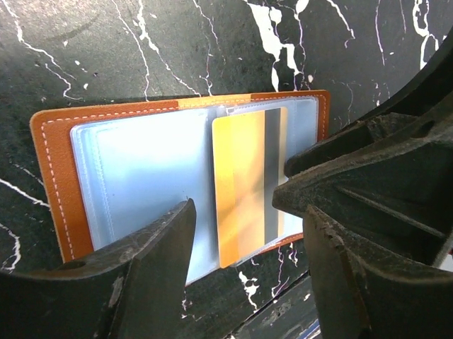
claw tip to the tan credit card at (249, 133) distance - 4 cm
